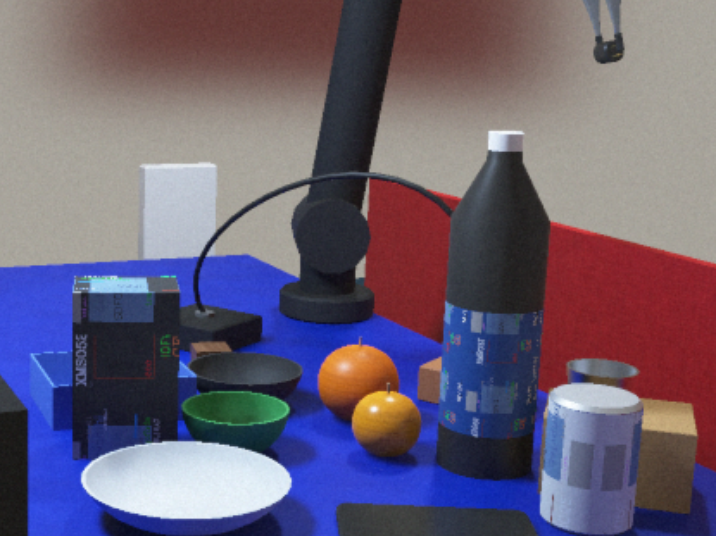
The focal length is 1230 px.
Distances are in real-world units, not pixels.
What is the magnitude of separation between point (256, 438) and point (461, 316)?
0.217 m

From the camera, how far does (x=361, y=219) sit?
5.461 ft

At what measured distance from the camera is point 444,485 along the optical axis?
1122 millimetres

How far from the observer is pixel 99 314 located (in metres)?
1.098

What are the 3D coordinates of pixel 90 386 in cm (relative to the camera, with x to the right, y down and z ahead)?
(-24.3, 10.9, 111.0)

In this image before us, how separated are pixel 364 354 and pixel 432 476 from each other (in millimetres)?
168

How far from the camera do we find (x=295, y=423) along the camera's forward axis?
1265mm

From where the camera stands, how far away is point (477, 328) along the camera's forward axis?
3.667 feet

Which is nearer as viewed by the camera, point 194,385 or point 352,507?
point 352,507

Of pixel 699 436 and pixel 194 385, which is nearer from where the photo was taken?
pixel 194 385

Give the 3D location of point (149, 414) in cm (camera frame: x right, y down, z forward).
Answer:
(-19.2, 13.6, 112.6)

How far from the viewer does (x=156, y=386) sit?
1.122 metres

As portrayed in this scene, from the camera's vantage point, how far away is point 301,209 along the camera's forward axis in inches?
67.28

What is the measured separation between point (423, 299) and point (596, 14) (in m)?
0.584

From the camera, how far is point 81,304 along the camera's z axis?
3.586ft

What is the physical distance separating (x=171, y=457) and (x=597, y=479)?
359 millimetres
